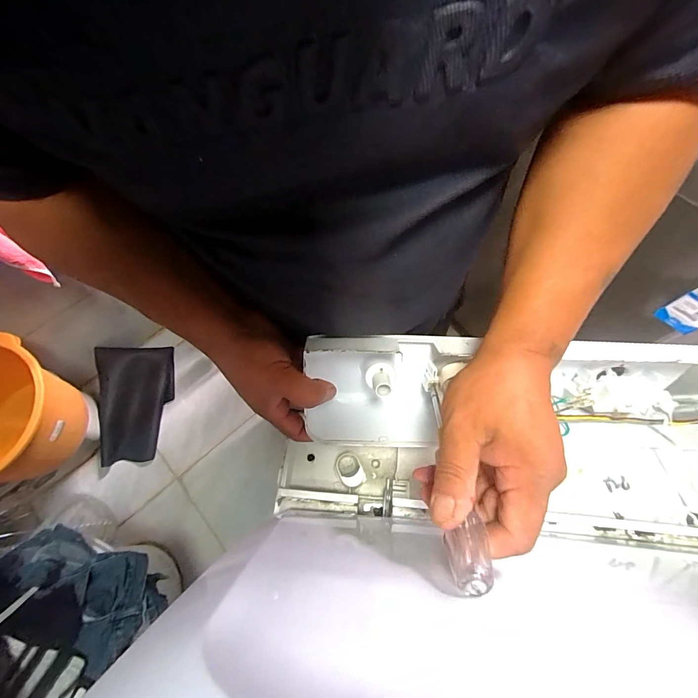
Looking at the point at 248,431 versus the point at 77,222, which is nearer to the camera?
the point at 77,222

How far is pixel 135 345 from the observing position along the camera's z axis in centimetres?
124.4

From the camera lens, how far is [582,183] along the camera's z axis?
0.241m

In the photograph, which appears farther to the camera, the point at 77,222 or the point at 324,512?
the point at 324,512

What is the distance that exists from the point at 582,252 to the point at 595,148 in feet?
0.208

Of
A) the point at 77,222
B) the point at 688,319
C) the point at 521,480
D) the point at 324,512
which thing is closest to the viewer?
the point at 521,480

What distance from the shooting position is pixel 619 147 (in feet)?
0.742

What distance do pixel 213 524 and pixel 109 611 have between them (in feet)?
1.625

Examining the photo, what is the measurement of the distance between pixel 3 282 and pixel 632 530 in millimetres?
1192

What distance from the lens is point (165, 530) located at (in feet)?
3.508

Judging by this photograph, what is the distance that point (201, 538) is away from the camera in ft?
3.497

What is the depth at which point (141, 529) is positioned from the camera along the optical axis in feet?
3.481

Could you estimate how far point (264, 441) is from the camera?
1.192 m

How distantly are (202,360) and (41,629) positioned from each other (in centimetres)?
87.3

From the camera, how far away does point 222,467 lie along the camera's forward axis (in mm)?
1175

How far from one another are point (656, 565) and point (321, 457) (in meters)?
0.347

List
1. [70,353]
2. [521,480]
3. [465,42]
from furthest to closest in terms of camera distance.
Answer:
[70,353] > [521,480] > [465,42]

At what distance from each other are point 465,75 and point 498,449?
0.195 meters

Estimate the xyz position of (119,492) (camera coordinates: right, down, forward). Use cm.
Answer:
(-67.2, 42.0, 109.7)

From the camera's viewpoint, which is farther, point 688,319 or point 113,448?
point 113,448

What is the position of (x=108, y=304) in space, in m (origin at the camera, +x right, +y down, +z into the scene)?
(-0.696, -0.128, 1.085)

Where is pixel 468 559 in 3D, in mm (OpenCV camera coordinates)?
(65, 115, 205)

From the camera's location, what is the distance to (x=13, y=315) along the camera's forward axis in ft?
2.769
